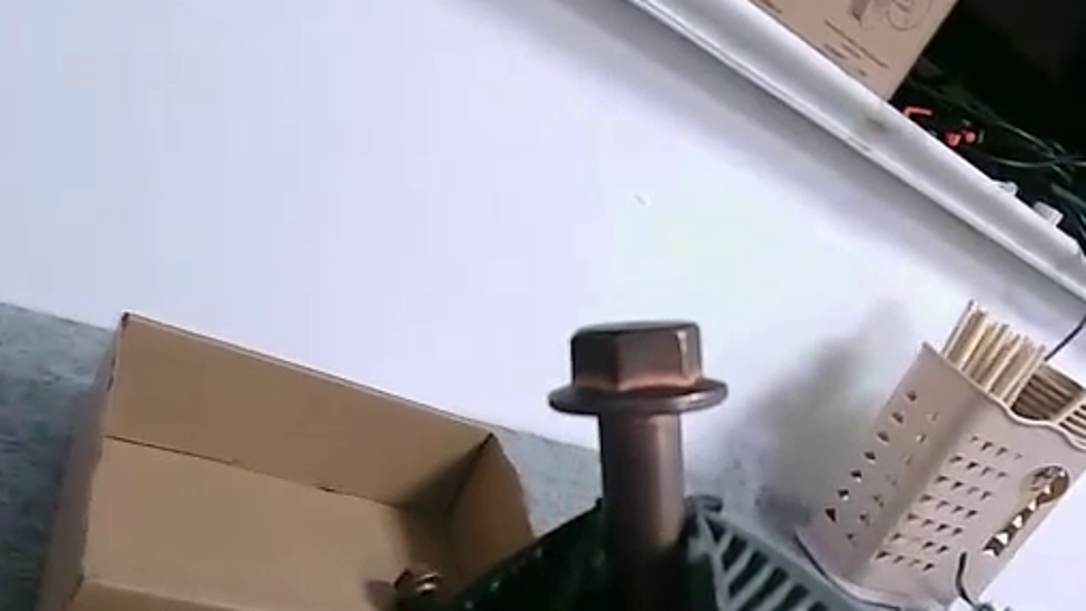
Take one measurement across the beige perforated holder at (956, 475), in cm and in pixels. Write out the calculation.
Real span ≈ 13.0 cm
Edge pixels: (876, 423), (1030, 533)
Span in pixels = √((1030 - 876)² + (533 - 423)²) = 189 px
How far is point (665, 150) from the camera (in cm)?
51.2
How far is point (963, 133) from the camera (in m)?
0.628
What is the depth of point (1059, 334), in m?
0.744
